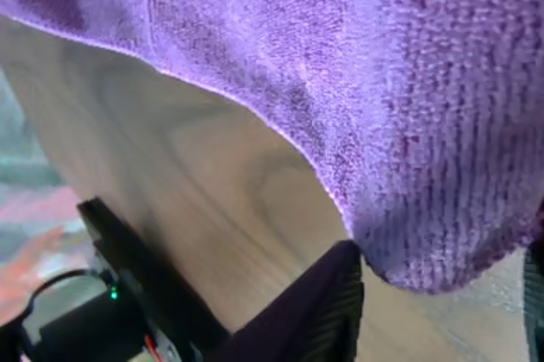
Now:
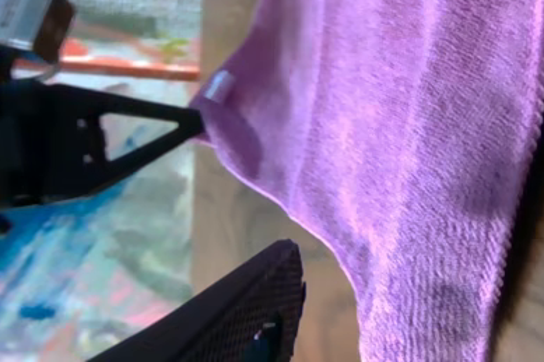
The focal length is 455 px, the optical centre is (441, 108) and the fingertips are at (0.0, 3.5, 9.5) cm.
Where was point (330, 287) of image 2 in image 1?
[248, 148]
